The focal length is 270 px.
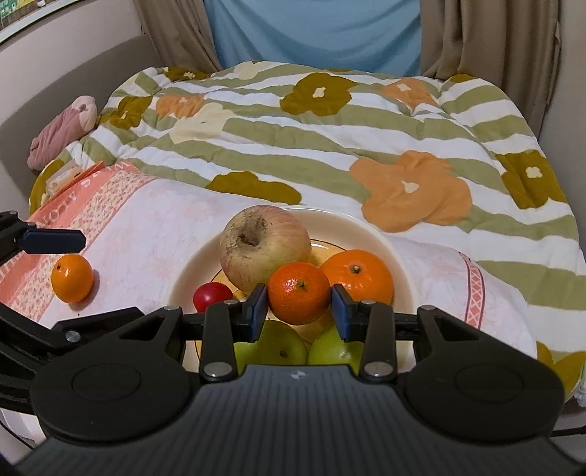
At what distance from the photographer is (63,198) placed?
363 mm

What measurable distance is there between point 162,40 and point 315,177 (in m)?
1.483

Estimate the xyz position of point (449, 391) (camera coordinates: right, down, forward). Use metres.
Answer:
(0.033, 0.036, 0.043)

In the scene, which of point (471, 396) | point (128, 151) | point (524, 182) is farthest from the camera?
point (128, 151)

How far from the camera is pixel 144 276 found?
26.2 cm

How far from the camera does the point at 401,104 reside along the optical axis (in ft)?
2.394

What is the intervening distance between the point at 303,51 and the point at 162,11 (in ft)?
2.899

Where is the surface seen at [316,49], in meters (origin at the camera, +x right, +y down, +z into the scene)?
(0.105, -0.908, 1.201)

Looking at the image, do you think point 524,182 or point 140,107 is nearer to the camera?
point 524,182

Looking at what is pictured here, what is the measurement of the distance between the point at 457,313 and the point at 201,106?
1036 millimetres

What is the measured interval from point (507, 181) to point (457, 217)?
0.213 meters

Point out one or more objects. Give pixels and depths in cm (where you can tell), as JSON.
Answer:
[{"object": "small red tomato", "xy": [212, 295]}, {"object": "small tangerine", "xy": [299, 293], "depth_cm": 13.0}, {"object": "pink cloth", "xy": [147, 227], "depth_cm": 31.4}, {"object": "larger orange", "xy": [361, 275], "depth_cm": 18.1}, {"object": "plate", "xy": [366, 227], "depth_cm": 22.8}, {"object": "big yellow-red apple", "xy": [266, 253], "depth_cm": 18.7}]

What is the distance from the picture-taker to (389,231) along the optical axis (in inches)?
19.79

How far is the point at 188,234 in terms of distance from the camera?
0.295m

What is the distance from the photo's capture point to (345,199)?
0.551 metres

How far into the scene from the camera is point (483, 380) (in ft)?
0.143

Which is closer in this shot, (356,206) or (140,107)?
(356,206)

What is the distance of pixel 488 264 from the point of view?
0.398 meters
